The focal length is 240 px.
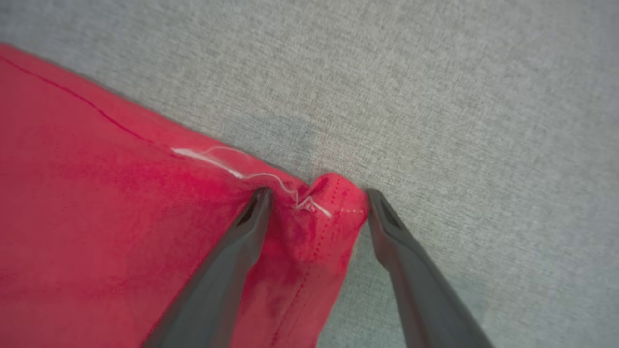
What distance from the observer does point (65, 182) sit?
0.286ft

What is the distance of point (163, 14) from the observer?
0.283 ft

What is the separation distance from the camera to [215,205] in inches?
3.66

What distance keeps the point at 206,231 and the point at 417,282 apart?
0.251 feet

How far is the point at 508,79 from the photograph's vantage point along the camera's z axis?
0.327ft

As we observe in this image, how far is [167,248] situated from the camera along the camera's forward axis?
93 mm

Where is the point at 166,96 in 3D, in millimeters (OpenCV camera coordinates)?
(-53, -29, 89)

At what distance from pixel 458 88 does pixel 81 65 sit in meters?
0.150

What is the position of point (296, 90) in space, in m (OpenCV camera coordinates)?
(-0.004, -0.033, 0.092)

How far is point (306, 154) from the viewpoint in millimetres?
95

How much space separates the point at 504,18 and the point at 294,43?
93 millimetres

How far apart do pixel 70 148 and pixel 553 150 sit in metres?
0.204

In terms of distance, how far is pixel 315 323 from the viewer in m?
0.100

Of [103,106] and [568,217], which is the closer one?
[103,106]

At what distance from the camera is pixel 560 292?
113 millimetres

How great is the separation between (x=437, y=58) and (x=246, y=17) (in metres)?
0.078

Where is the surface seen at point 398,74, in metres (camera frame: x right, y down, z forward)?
(0.037, -0.040, 0.096)

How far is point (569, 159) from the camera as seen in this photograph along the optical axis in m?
0.105

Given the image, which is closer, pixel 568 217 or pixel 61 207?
pixel 61 207

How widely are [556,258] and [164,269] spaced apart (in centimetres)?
18.0
